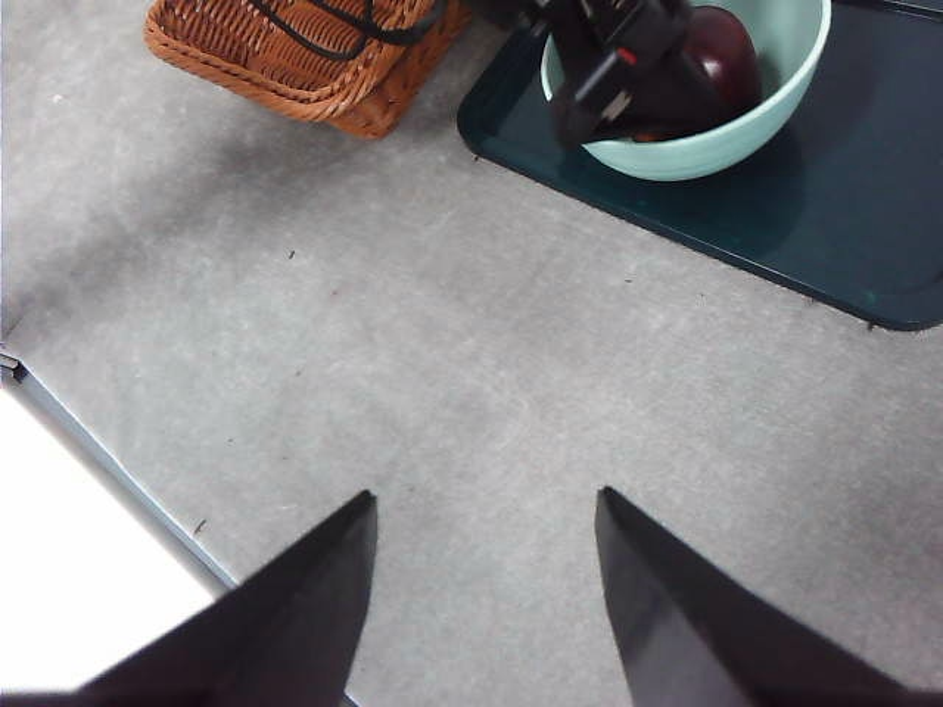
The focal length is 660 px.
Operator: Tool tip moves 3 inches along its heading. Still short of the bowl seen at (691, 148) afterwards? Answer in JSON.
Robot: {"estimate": true}
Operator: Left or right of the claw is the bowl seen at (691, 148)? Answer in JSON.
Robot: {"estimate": "right"}
